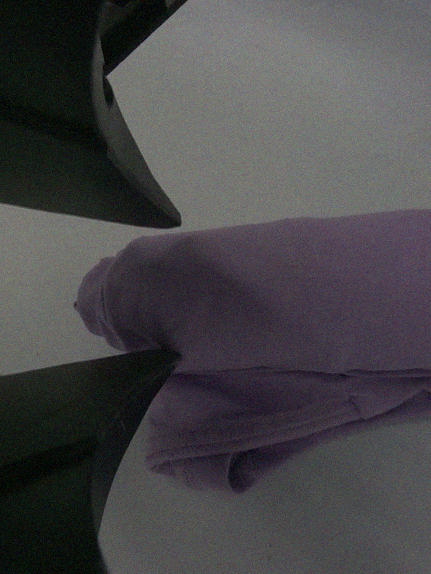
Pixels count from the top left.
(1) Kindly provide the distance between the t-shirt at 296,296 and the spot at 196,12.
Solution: 32 centimeters
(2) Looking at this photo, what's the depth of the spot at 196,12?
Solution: 32 centimeters
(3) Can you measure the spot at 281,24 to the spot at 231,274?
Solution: 27 centimeters
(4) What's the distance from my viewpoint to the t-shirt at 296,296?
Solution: 13 centimeters
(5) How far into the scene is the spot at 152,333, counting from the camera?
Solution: 14 centimeters
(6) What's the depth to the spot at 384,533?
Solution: 14 centimeters
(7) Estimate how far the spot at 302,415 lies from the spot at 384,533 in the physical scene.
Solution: 6 centimeters
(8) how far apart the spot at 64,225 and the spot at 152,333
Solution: 14 centimeters
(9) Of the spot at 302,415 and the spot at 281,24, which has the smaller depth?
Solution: the spot at 302,415
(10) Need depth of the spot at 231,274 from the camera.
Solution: 13 centimeters
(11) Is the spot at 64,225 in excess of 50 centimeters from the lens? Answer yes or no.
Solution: no
